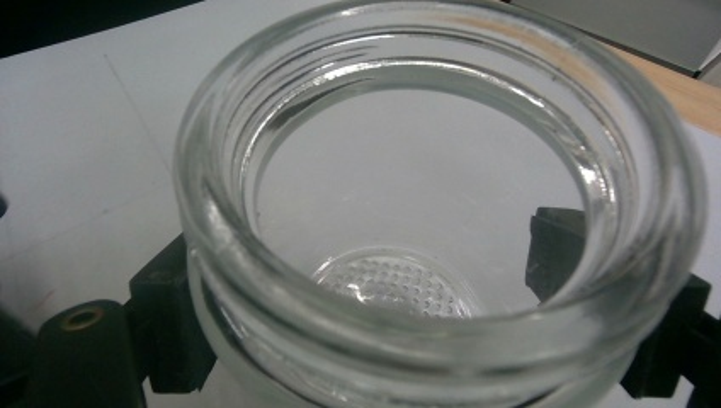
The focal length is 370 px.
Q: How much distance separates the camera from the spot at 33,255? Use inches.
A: 8 in
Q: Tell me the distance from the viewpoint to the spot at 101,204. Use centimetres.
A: 22 cm
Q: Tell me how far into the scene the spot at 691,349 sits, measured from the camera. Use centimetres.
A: 7 cm
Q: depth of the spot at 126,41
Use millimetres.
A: 342 mm
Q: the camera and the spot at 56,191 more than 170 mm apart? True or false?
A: True
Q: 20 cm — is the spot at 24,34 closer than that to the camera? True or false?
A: False
